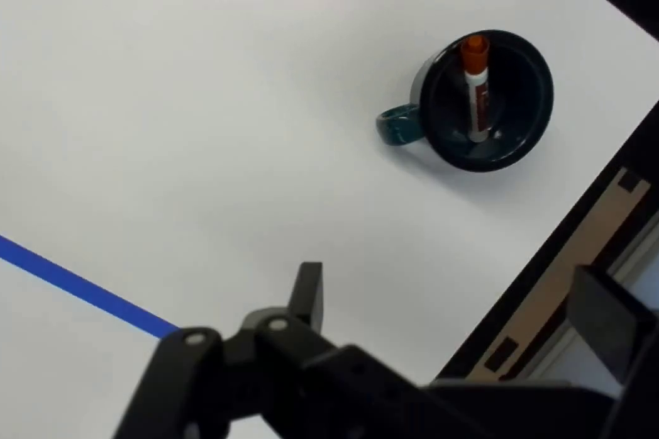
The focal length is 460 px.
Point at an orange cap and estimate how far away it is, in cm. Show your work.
Location: (475, 43)
Opposite edges: (474, 34), (474, 74)
Apparent size = 74 - 34 = 40 px
True size ~ 2.8 cm
Distance from the camera = focal length * true size / apparent size = 460 * 2.8 / 40 = 32.2 cm
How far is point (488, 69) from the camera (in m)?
0.379
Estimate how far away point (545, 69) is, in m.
0.341
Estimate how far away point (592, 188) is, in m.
1.175
